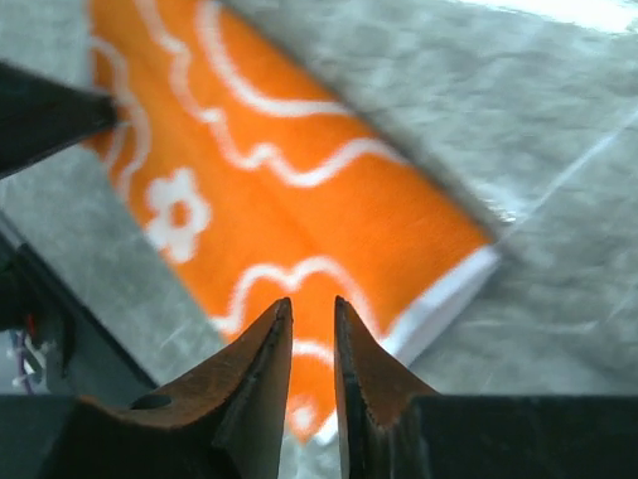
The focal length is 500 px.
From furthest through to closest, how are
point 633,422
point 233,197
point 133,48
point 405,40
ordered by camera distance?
point 133,48, point 233,197, point 405,40, point 633,422

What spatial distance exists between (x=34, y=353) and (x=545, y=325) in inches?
19.27

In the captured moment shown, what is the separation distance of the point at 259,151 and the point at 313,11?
0.198ft

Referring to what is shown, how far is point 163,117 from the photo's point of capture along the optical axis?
255 mm

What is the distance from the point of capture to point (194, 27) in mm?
221

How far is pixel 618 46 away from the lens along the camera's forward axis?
13.4cm

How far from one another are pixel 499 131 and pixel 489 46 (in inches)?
1.07

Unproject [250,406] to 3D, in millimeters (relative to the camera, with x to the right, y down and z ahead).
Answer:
(-11, 27, 79)

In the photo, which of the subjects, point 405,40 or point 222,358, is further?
point 405,40

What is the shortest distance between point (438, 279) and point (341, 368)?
0.250 ft

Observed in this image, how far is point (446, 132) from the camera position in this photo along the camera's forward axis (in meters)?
0.172

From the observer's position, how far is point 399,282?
0.548 feet

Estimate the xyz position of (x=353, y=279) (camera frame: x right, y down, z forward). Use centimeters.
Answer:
(1.3, 1.4, 18.0)

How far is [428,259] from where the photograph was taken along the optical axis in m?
0.162

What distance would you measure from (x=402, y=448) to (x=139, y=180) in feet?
0.890

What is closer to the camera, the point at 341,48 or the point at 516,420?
the point at 516,420

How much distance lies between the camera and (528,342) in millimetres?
164

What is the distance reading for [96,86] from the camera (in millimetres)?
297

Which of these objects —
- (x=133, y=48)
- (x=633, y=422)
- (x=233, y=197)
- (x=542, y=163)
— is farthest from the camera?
(x=133, y=48)

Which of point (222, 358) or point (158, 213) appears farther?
point (158, 213)

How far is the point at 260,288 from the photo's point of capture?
22.4cm

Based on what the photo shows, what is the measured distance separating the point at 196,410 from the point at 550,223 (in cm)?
12.6

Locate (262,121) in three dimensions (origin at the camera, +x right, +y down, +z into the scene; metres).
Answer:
(-0.022, -0.047, 0.201)
